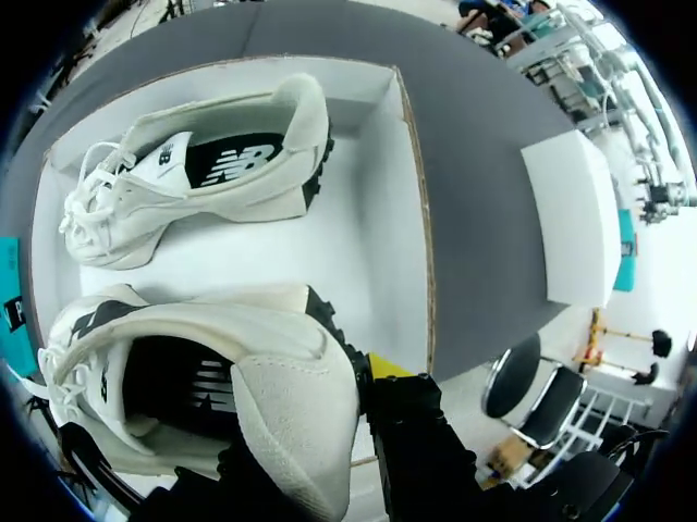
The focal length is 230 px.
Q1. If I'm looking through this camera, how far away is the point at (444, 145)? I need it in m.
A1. 0.253

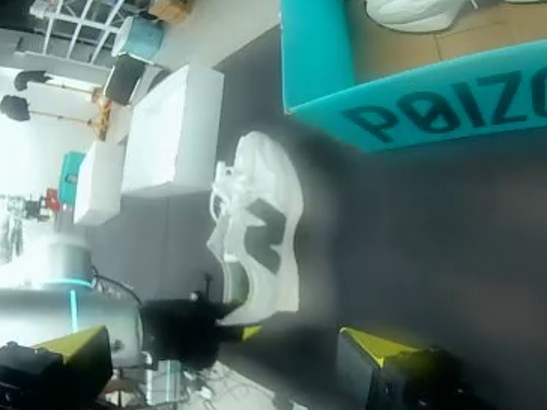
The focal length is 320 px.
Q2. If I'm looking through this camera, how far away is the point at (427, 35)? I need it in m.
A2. 0.353

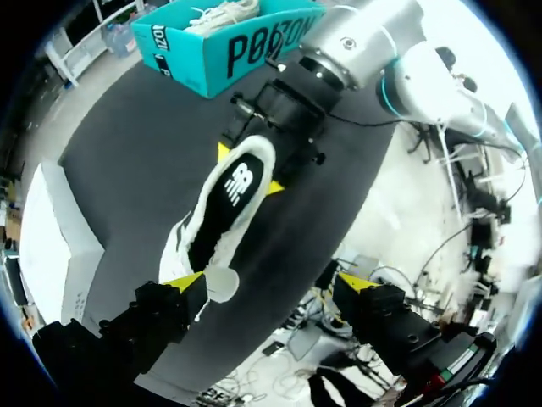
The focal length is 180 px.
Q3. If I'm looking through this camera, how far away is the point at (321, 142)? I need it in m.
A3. 0.344

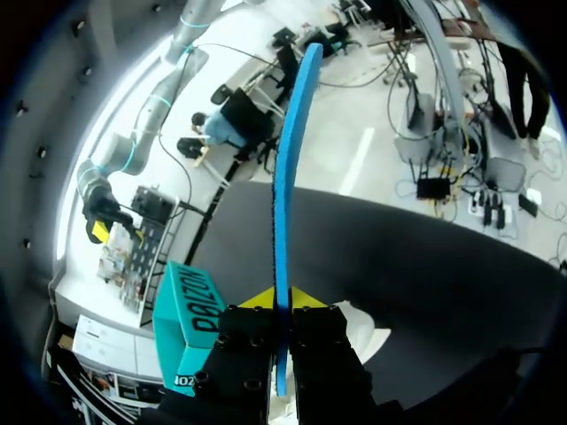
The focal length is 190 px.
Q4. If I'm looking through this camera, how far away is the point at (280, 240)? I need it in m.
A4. 0.095

